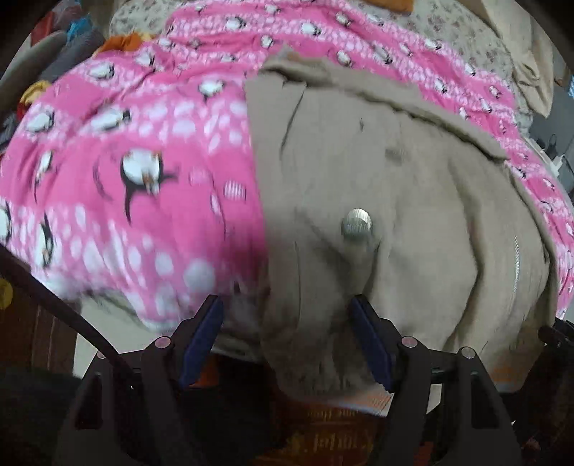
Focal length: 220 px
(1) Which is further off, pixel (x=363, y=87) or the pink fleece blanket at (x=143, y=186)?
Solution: Pixel (x=363, y=87)
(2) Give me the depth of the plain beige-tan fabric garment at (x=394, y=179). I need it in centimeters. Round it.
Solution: 13 centimeters
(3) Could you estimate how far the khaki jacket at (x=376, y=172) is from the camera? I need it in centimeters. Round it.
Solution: 13 centimeters
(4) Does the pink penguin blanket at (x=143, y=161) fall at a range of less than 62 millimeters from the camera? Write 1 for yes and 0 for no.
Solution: 0
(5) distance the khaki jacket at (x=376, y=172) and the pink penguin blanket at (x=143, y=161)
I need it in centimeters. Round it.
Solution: 15 centimeters
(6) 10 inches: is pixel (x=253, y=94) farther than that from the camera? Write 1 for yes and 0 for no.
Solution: 0
